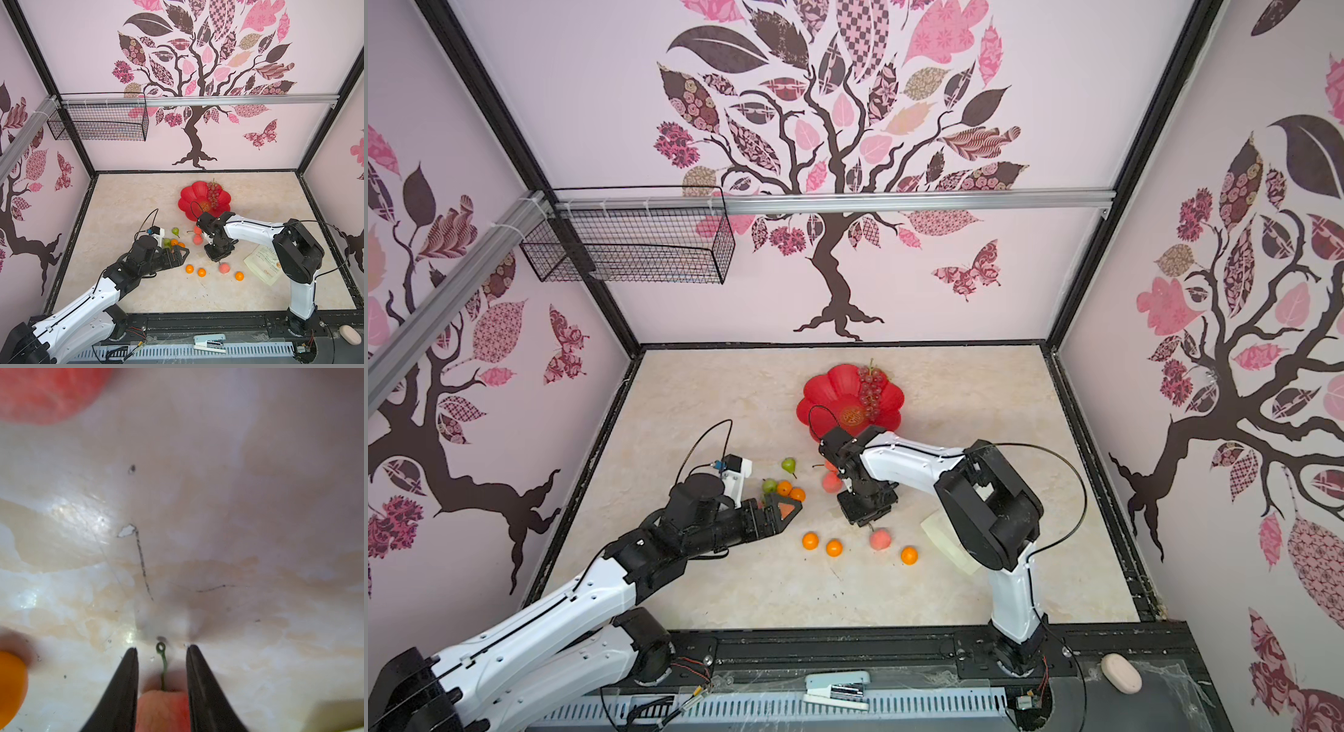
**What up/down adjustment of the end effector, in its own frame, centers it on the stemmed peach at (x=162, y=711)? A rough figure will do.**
3 centimetres down

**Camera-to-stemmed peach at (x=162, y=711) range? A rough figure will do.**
10 centimetres

